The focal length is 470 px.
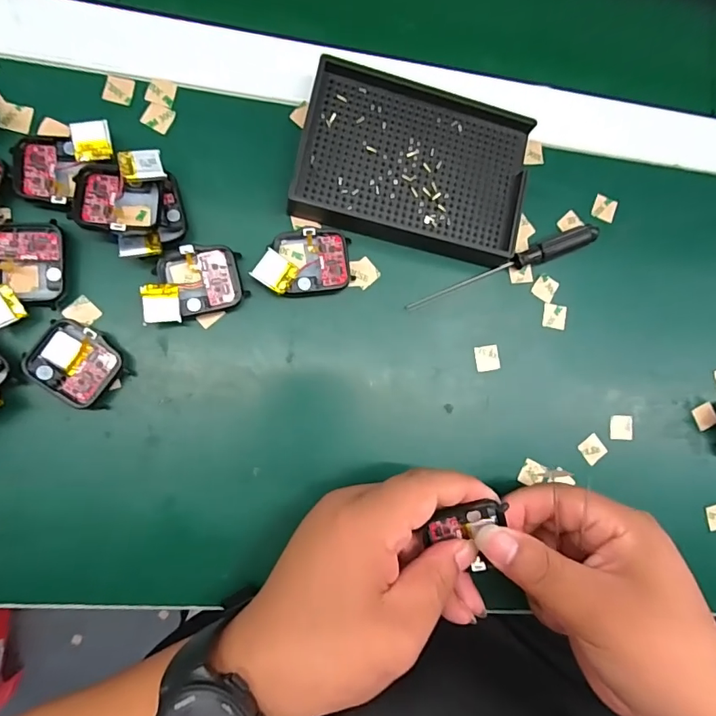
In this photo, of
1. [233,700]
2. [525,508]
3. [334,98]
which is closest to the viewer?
[233,700]

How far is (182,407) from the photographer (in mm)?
267

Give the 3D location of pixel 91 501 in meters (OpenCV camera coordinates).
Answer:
(-0.146, 0.078, 0.258)

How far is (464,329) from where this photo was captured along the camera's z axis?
0.973 ft

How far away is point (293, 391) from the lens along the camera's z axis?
27.9cm

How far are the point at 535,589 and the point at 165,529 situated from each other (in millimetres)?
194

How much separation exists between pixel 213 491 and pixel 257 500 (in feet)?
0.082

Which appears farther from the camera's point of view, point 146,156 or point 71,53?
point 71,53

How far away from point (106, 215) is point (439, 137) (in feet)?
0.644

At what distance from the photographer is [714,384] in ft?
1.050

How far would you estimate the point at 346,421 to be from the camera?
28.4 cm

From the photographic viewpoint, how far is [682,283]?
1.062ft

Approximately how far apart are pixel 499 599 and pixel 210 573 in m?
0.162

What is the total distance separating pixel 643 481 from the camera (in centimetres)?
30.3

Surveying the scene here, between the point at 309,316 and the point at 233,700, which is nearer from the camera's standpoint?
the point at 233,700

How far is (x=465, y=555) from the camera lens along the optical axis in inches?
9.38

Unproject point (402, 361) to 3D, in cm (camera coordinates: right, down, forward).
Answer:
(2.7, 0.2, 29.1)

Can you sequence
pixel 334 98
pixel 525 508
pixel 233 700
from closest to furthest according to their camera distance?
1. pixel 233 700
2. pixel 525 508
3. pixel 334 98

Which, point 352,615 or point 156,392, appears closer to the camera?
point 352,615

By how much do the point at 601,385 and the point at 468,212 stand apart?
143 mm

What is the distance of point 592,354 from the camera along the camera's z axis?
0.312 metres

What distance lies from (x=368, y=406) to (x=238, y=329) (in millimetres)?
90

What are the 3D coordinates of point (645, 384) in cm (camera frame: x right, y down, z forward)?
(19.2, 1.8, 31.4)
